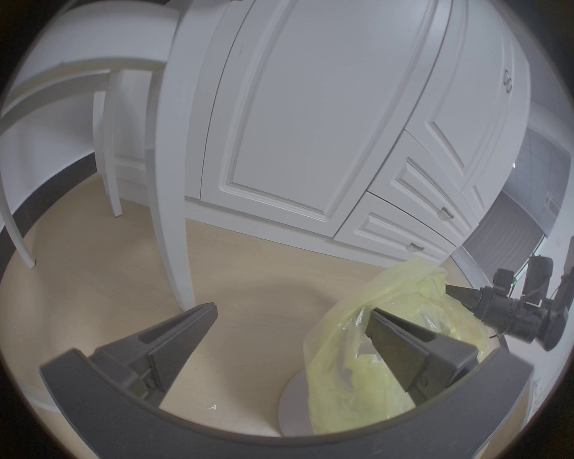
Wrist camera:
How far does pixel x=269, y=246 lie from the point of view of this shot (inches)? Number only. 18.7
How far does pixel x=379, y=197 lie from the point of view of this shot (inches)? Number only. 15.4
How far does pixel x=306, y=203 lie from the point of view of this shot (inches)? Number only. 15.8
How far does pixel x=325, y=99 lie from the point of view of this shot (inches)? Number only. 9.6
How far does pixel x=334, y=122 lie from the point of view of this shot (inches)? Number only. 10.8
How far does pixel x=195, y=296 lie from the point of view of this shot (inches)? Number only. 11.0
